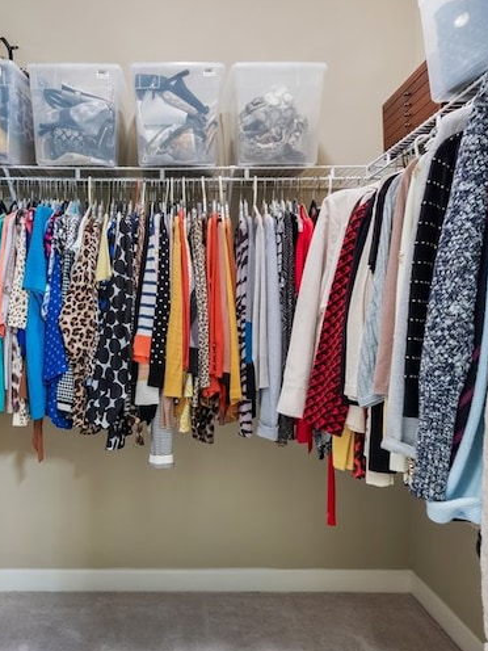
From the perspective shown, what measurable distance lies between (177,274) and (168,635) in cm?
135

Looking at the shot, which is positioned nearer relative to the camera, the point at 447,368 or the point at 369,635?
the point at 447,368

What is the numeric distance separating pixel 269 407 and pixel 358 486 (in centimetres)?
85

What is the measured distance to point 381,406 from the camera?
4.68 ft

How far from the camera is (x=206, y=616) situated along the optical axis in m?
2.13

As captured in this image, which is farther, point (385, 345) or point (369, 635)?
point (369, 635)

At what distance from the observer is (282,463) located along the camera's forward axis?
2.47 metres

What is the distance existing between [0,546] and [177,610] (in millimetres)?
850

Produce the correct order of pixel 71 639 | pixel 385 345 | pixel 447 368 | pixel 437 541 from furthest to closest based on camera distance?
pixel 437 541 > pixel 71 639 > pixel 385 345 > pixel 447 368

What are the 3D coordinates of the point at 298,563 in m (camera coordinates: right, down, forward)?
(0.24, 1.09, 2.45)

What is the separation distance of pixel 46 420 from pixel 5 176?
1.02 meters

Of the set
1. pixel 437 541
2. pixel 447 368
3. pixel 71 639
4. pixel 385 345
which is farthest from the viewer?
pixel 437 541

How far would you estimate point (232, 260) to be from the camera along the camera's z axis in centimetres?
201

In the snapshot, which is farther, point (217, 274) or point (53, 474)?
point (53, 474)

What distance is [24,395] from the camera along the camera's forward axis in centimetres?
192

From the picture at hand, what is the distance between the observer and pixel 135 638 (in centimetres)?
193

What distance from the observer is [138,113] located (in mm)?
2032

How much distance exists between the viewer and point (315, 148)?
212 centimetres

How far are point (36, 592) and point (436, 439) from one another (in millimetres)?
2050

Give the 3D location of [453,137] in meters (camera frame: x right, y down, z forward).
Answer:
(0.42, -0.38, 1.23)

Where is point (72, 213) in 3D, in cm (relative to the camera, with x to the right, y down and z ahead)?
(-64, -41, 203)

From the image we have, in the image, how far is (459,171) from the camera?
1.04 m

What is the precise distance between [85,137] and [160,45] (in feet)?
2.38
